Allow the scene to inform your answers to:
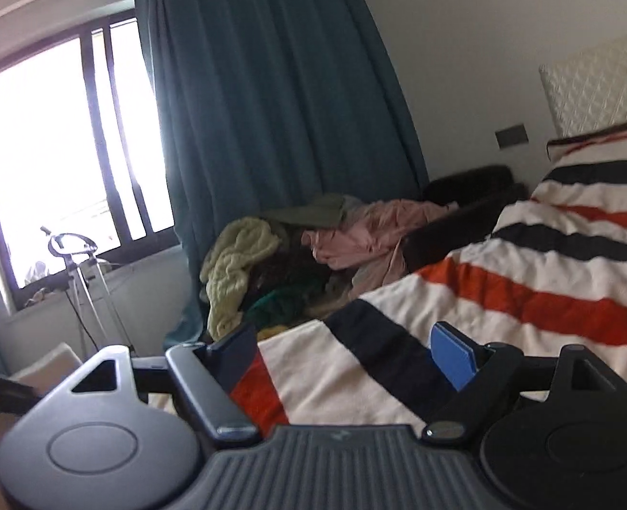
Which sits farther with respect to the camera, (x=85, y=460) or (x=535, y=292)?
(x=535, y=292)

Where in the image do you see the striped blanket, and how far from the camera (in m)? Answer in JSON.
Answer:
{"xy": [553, 281], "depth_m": 0.437}

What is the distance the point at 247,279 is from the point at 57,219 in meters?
1.12

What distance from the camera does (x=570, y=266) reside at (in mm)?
454

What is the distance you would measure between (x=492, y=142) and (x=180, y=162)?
1.36m

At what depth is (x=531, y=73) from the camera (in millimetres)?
1054

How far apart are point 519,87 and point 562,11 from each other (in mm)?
388

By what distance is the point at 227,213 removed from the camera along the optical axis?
150.9 centimetres

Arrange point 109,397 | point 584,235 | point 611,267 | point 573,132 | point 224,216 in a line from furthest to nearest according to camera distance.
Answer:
point 224,216 → point 573,132 → point 584,235 → point 611,267 → point 109,397

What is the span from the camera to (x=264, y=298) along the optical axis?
116.4cm

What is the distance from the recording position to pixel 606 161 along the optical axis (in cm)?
66.7

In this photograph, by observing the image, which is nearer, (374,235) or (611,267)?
(611,267)

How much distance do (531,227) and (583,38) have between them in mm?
867

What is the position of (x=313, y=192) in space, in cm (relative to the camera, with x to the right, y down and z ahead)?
(0.0, -28.6, 162.6)

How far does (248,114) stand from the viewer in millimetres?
1534

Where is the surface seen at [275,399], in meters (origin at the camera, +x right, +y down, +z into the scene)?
(-0.050, 0.178, 0.418)

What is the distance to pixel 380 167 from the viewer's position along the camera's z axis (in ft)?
5.61

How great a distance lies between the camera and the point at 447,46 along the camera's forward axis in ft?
4.42
